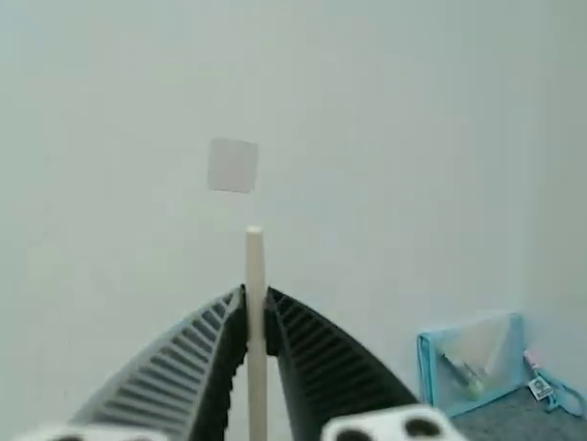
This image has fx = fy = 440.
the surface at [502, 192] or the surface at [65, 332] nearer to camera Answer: The surface at [65, 332]
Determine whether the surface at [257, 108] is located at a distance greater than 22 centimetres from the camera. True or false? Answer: True
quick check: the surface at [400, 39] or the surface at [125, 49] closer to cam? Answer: The surface at [125, 49]
